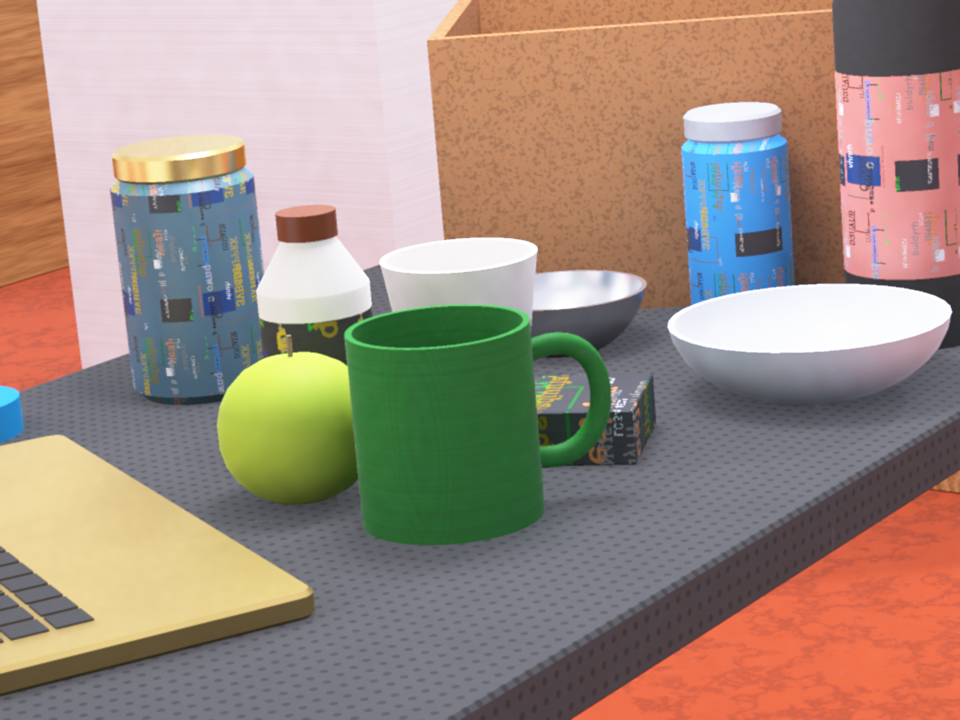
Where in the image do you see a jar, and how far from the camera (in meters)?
(188, 265), 1.376 meters

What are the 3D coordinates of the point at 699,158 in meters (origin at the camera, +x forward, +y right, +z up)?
(1.452, 0.125, 0.114)

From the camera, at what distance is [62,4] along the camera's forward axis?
10.208 ft

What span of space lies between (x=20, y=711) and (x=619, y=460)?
1.172ft

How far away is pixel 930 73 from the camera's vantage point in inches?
53.10

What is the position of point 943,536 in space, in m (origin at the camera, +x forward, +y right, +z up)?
(2.994, 0.543, -0.207)

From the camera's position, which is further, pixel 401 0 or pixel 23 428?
pixel 401 0

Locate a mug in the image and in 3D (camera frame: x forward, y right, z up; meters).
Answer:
(457, 421), at (1.114, -0.010, -0.027)

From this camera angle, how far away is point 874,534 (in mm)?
3022

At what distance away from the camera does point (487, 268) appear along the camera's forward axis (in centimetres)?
129.9

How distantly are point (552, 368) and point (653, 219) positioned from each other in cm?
15.2

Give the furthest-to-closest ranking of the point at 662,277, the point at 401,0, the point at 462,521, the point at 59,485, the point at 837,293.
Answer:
the point at 401,0 > the point at 662,277 > the point at 837,293 > the point at 59,485 > the point at 462,521

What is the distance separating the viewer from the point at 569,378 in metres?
1.28

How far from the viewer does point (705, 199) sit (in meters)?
1.46

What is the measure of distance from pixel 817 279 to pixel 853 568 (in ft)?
4.71

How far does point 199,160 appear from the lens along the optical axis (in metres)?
1.37

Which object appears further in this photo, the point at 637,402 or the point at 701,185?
the point at 701,185

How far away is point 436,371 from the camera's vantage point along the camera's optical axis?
1108mm

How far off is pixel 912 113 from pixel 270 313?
363 millimetres
